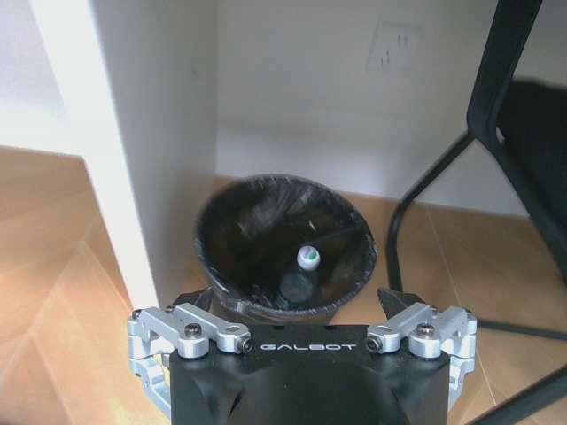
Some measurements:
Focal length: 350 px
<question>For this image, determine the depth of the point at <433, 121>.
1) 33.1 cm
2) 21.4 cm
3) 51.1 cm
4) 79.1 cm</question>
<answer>4</answer>
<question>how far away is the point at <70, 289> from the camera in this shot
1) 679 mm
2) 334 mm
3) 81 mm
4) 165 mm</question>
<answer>1</answer>
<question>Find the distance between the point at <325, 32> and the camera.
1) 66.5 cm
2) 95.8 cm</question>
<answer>1</answer>
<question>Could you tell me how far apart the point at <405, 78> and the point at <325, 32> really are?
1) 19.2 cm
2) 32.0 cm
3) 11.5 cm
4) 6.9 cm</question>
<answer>1</answer>
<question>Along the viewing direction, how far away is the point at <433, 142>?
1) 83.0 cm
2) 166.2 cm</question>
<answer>1</answer>
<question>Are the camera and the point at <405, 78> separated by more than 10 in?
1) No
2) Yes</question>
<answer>2</answer>
